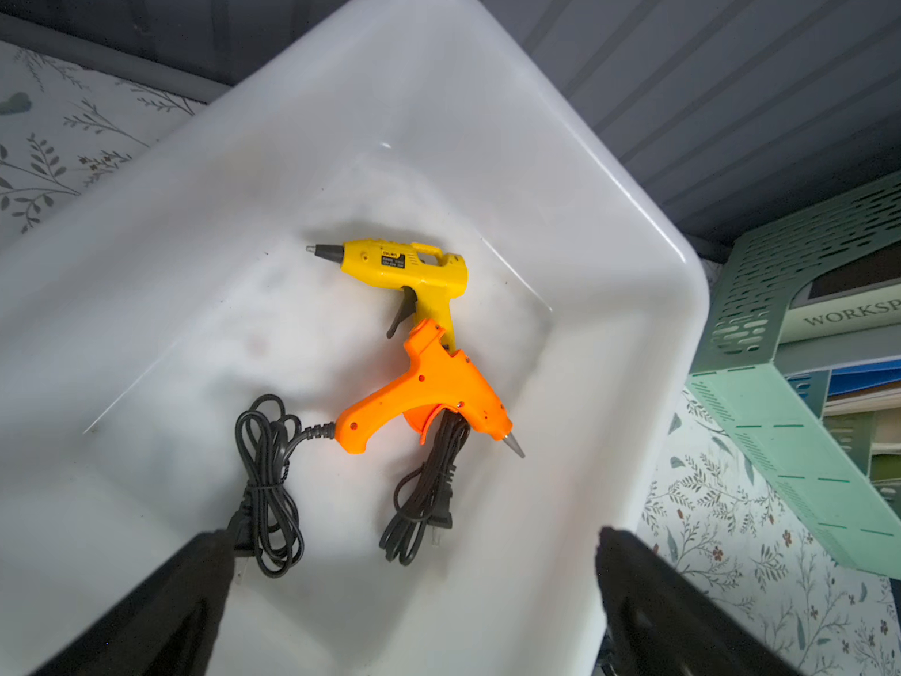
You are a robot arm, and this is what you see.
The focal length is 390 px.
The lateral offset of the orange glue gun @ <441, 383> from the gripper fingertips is 2.4 cm right.
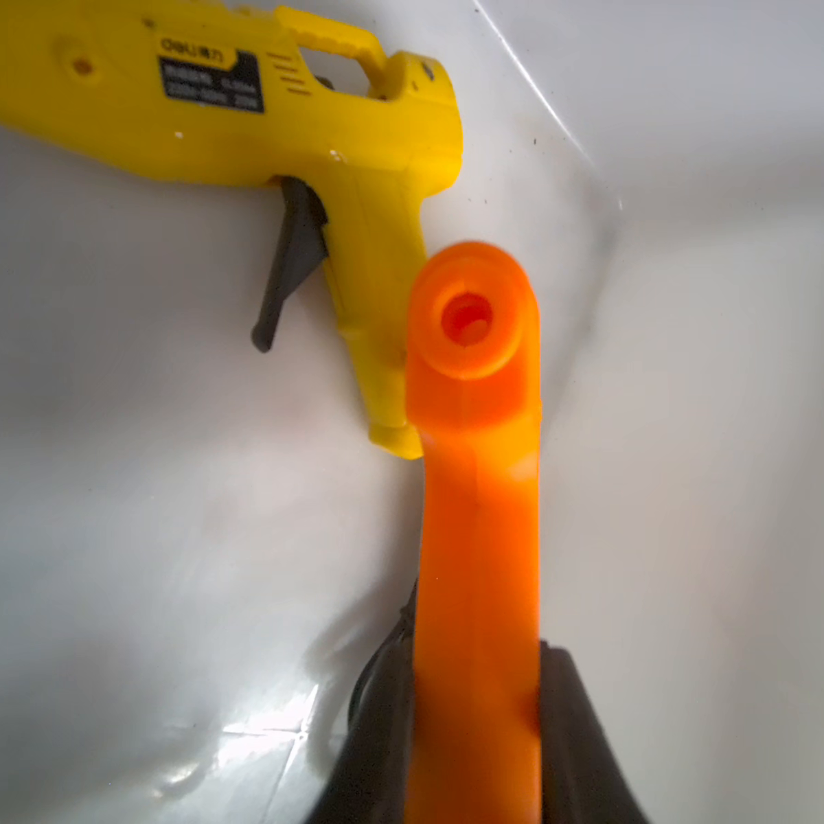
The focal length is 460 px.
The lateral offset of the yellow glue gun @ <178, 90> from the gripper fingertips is 6.0 cm left.
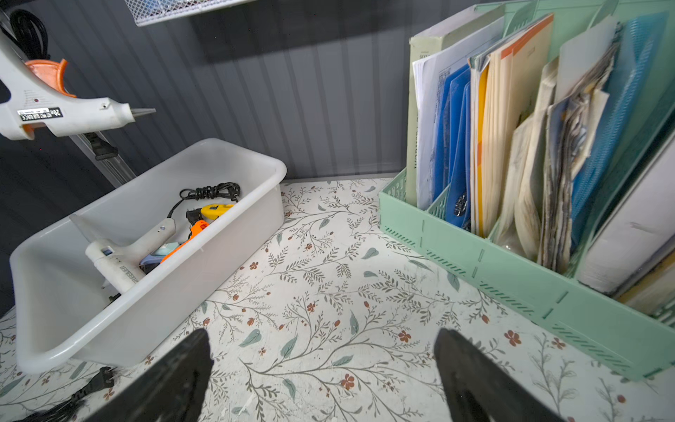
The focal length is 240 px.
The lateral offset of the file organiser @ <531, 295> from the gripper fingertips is 24.1 cm right.
